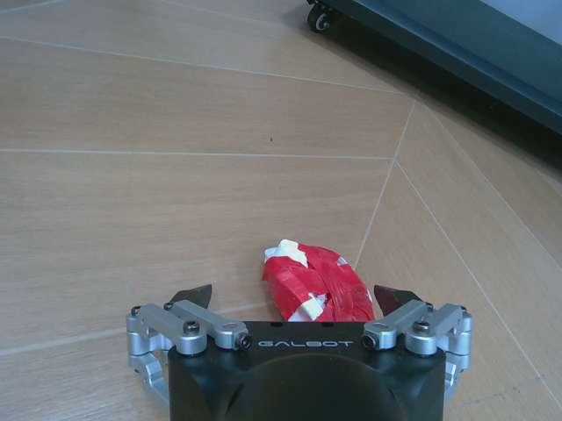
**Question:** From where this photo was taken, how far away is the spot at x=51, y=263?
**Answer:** 19.3cm

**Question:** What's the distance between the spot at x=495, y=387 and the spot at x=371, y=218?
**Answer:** 15.9cm

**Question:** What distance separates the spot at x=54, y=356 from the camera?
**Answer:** 16.5cm

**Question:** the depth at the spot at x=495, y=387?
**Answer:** 21.9cm

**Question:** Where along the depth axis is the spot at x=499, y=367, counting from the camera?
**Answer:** 23.0cm

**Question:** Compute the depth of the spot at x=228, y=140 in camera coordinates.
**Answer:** 31.5cm

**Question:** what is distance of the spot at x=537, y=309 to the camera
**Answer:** 28.0cm

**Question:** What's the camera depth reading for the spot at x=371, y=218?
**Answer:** 30.4cm

